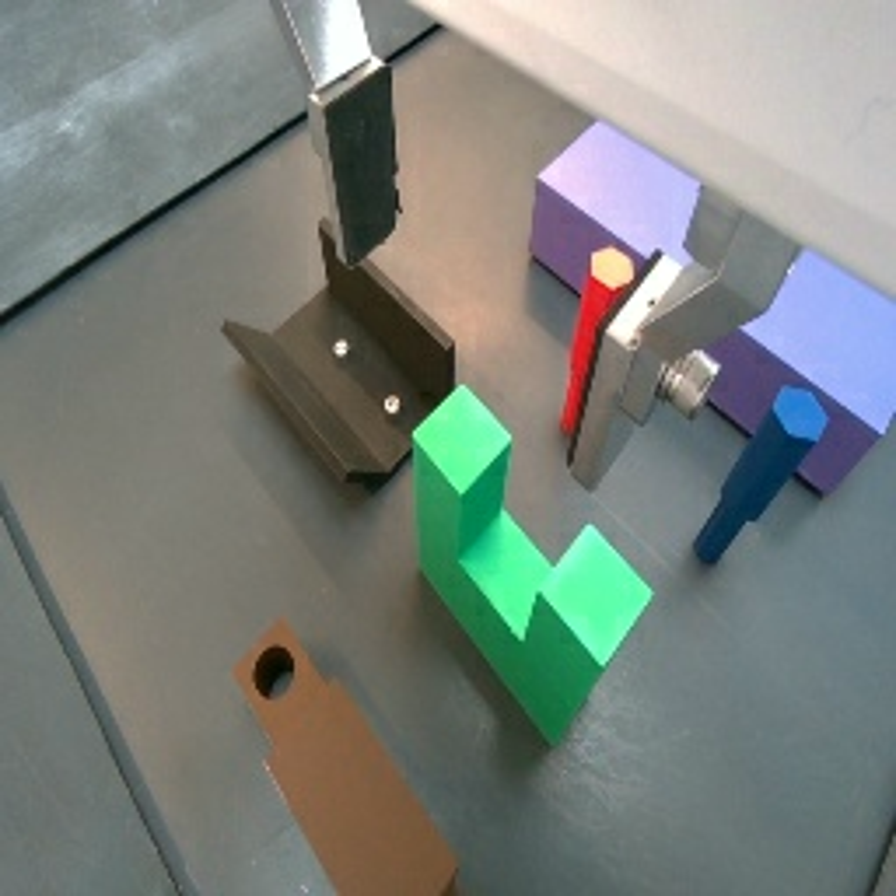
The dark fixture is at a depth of 36 cm.
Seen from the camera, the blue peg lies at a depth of 25 cm.
